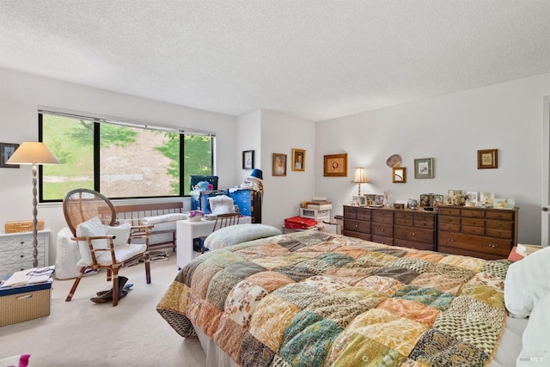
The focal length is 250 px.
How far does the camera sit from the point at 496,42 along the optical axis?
96.5 inches

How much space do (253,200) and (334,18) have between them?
3069mm

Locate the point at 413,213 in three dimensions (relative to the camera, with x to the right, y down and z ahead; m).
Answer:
(2.16, 0.47, 3.86)

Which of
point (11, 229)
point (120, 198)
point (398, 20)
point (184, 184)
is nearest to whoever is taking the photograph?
point (398, 20)

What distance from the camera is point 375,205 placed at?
446 centimetres

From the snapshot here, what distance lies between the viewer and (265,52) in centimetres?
269

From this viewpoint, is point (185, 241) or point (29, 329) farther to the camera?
point (185, 241)

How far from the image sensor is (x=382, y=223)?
4.18m

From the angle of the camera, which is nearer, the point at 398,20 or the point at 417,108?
the point at 398,20

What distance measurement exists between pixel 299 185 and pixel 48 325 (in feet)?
14.3

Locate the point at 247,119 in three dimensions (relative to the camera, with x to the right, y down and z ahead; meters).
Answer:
(-0.58, -1.35, 5.17)

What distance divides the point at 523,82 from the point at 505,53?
3.46 ft

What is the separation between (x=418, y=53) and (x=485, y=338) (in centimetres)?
276

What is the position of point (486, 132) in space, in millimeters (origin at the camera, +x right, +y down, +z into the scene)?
(3073, -735, 3594)

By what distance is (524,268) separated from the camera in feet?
3.75

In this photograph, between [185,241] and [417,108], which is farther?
[417,108]

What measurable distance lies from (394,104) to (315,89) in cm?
169

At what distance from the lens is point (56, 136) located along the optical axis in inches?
145

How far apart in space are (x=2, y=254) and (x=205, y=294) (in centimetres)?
309

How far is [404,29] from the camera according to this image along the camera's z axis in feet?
7.43

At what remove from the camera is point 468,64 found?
2912mm

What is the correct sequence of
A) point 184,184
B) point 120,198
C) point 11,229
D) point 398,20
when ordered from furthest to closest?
point 184,184 → point 120,198 → point 11,229 → point 398,20

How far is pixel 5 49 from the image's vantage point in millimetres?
2666
